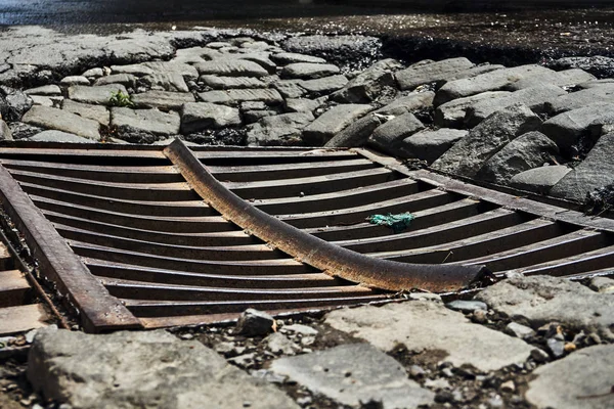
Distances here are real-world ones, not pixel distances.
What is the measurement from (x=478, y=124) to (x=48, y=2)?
6462 mm

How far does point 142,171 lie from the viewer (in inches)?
223

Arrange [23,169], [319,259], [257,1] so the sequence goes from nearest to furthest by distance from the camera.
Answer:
1. [319,259]
2. [23,169]
3. [257,1]

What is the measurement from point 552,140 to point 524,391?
3.35 meters

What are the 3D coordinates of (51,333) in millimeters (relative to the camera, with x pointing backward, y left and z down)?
(-2873, 749, 380)

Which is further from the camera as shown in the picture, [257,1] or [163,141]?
[257,1]

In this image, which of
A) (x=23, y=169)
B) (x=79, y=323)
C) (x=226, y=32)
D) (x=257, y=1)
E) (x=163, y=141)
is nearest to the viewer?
(x=79, y=323)

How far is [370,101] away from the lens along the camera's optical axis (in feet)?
24.2

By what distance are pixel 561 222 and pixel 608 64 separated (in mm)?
2737

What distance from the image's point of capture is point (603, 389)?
2.58 m

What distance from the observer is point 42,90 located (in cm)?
714

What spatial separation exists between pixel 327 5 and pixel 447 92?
4.56m

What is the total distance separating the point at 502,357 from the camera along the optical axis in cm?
286

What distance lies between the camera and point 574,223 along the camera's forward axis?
15.7 ft

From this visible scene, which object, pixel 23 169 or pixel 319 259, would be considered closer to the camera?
pixel 319 259

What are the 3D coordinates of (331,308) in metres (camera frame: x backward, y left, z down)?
(-3.33, -0.08, 0.35)

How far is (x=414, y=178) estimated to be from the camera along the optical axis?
578cm

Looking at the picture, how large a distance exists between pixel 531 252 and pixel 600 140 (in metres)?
1.23

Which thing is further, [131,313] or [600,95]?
[600,95]

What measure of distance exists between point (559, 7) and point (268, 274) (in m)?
7.10

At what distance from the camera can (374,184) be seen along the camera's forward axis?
5.88 meters

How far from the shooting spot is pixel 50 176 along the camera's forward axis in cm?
532

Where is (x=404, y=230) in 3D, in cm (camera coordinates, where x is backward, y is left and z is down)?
(-517, -52, 14)
